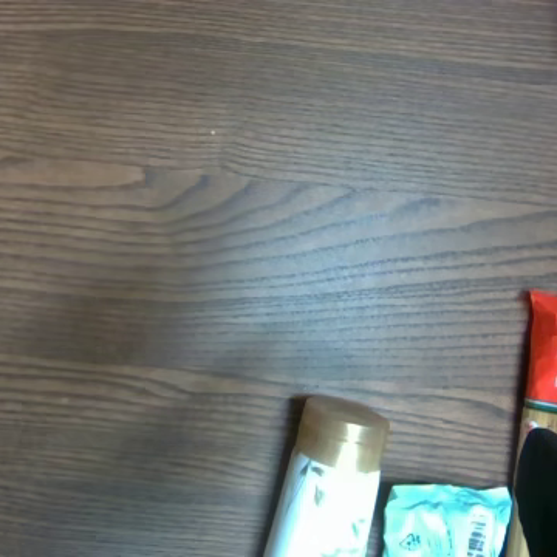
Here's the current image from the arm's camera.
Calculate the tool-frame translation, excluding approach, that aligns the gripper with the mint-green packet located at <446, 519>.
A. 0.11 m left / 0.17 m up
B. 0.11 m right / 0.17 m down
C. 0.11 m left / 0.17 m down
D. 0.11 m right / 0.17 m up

B.

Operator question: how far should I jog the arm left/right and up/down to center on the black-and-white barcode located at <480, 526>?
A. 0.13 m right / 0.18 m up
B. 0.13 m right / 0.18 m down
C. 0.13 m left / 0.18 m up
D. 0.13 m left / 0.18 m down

B.

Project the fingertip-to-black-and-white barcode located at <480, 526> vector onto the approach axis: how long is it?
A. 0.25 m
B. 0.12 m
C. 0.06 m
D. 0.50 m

B.

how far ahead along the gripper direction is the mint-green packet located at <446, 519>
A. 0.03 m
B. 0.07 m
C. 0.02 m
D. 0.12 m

D.

